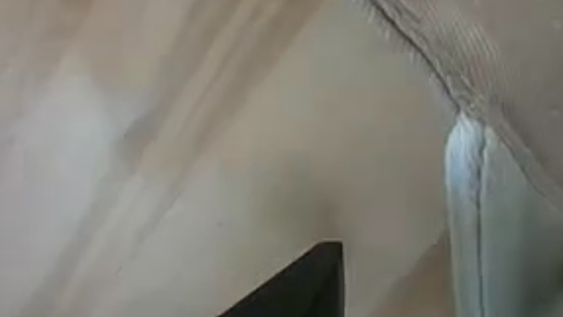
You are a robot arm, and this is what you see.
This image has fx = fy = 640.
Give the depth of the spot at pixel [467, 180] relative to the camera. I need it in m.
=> 0.093 meters
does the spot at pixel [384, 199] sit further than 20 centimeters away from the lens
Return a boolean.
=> false
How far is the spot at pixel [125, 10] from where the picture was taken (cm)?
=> 10.0 centimeters
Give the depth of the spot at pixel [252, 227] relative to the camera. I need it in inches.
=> 4.9 inches
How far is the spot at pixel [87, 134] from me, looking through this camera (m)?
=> 0.110 meters
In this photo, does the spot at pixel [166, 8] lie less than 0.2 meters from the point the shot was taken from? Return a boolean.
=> true
